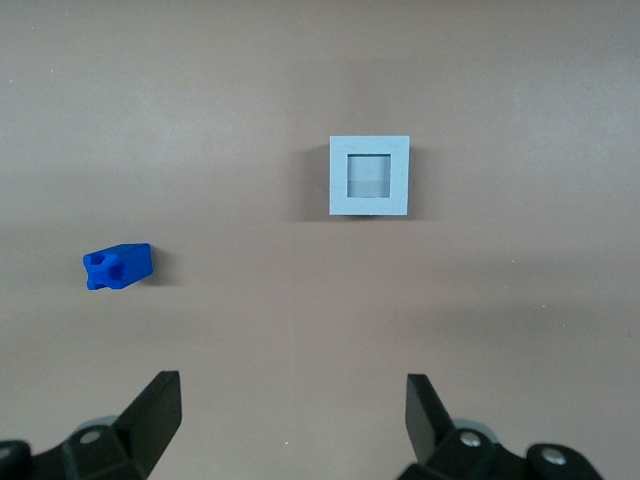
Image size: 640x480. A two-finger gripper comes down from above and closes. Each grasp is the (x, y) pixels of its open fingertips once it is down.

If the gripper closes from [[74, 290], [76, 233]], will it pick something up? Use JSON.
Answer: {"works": false, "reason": "misses"}

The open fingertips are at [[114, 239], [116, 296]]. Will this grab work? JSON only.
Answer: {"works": true}

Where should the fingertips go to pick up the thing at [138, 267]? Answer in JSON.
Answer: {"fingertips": [[106, 233], [116, 300]]}

